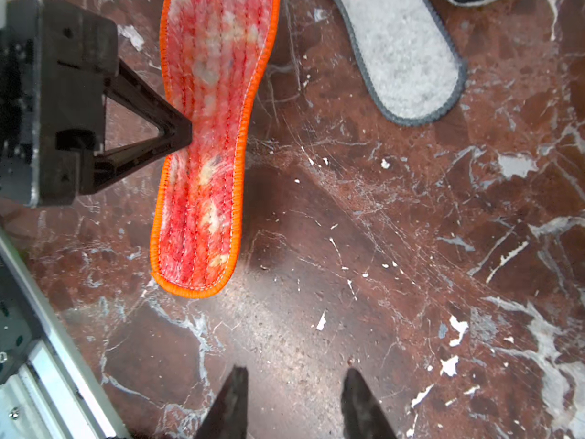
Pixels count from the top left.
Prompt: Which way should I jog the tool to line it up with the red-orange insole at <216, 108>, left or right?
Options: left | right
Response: left

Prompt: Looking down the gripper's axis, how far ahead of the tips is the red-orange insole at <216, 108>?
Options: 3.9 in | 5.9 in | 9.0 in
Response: 5.9 in

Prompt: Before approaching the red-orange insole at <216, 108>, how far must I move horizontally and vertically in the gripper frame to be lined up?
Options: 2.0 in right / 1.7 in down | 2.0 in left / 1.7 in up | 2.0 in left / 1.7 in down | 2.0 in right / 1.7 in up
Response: 2.0 in left / 1.7 in up

